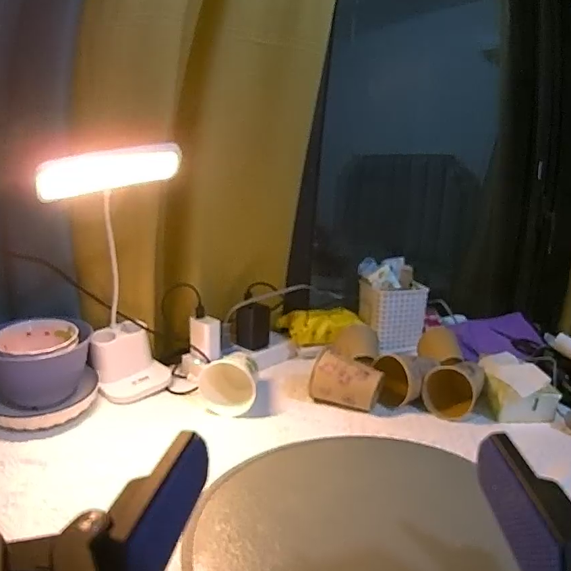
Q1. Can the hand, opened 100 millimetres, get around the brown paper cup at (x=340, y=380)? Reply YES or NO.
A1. YES

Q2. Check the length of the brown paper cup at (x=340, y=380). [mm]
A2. 90 millimetres

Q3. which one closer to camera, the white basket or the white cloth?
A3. the white cloth

